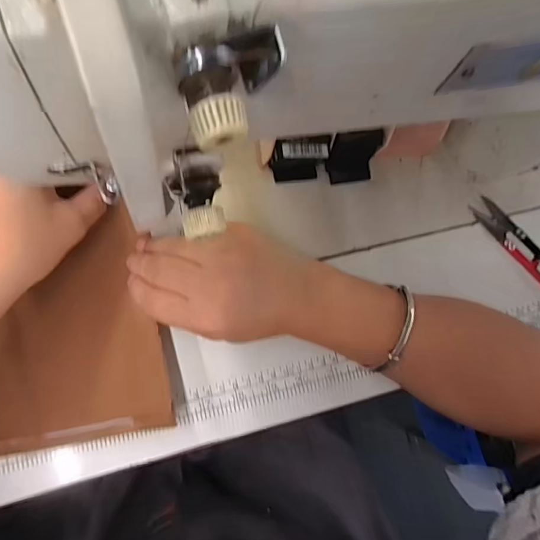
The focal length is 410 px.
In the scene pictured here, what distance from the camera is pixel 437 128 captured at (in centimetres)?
33.5

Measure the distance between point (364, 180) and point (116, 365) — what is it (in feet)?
0.80

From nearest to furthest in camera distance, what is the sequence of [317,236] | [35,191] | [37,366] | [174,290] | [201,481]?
[35,191], [174,290], [37,366], [317,236], [201,481]

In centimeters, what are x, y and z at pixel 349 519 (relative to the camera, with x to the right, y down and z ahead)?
(8.4, 27.3, 46.3)

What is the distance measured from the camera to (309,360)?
320 millimetres

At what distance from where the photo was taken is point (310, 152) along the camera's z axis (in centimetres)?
29.5

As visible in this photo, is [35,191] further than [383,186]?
No

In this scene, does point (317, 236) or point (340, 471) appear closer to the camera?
point (317, 236)

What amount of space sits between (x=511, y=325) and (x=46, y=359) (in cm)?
33.4

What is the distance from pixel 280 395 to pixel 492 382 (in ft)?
0.47

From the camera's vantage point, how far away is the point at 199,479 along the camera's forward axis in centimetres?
46.4

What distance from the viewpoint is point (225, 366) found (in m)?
0.31

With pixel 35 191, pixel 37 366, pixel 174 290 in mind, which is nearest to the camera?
pixel 35 191

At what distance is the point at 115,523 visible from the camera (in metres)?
0.39

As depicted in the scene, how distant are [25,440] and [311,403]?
0.20m

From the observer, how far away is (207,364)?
11.92 inches

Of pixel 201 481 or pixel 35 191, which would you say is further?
pixel 201 481

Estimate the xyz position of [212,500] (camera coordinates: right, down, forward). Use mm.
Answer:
(-65, 251, 440)

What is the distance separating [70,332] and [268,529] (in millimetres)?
286

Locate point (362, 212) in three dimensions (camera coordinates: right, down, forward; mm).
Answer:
(74, -48, 348)

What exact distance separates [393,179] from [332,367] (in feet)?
0.54

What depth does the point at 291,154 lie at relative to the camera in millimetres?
292

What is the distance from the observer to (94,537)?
0.38 m
